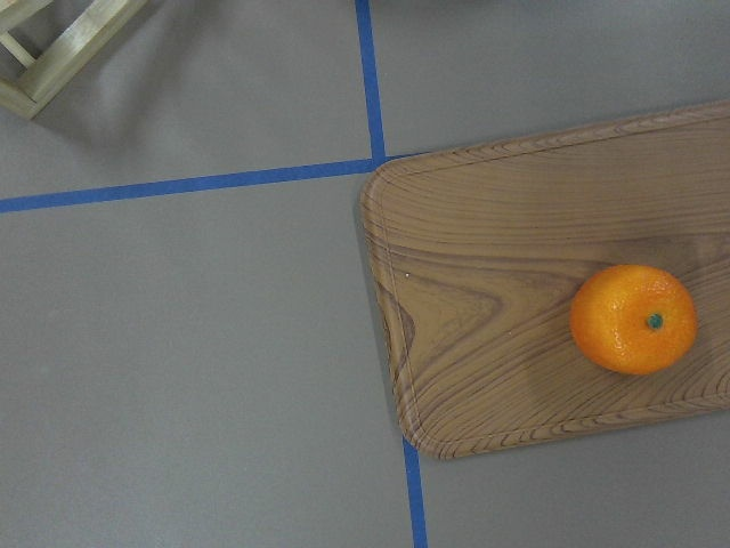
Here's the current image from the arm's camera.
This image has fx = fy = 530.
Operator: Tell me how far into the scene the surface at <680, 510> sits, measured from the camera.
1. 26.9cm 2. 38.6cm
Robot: 2. 38.6cm
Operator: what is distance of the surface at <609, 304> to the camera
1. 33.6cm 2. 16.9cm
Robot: 1. 33.6cm
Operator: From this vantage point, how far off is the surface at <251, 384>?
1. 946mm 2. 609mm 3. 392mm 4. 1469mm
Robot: 3. 392mm
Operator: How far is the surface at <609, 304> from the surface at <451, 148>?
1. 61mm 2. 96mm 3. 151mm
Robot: 3. 151mm
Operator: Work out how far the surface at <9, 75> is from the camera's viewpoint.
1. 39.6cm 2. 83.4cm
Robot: 1. 39.6cm
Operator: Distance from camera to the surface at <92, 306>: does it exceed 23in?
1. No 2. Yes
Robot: 1. No
